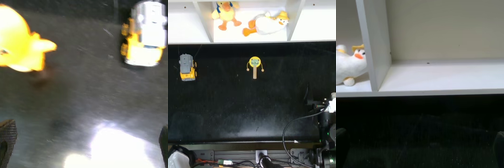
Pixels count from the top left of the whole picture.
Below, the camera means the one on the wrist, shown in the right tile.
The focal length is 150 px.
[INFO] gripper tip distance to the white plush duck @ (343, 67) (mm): 284
